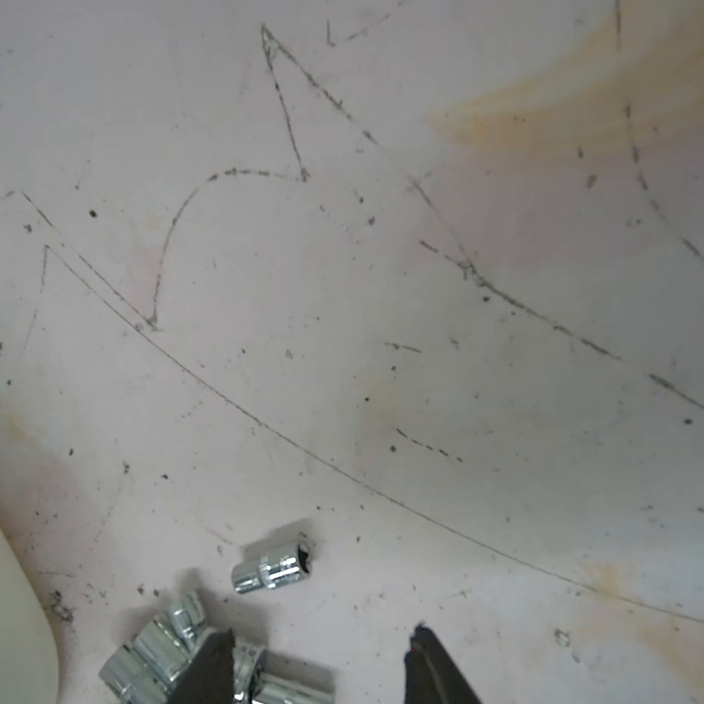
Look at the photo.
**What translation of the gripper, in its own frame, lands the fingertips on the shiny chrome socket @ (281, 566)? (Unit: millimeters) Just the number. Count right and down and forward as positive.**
[-12, 27, 50]

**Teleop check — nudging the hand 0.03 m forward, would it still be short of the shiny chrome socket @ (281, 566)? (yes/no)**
Yes.

